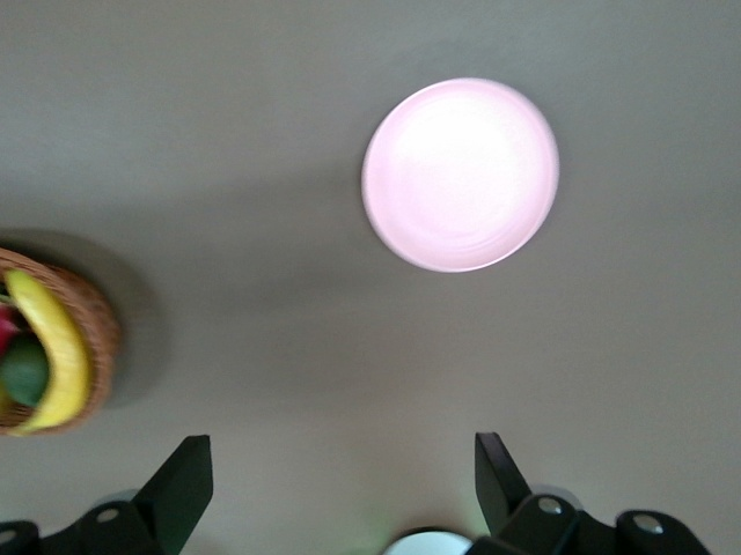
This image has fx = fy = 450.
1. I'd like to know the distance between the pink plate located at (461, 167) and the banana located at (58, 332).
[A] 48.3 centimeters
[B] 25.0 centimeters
[A] 48.3 centimeters
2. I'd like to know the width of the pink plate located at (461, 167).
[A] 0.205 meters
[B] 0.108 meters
[A] 0.205 meters
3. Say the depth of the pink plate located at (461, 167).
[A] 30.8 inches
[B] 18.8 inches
[B] 18.8 inches
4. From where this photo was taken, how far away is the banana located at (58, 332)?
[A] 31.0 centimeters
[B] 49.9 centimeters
[B] 49.9 centimeters
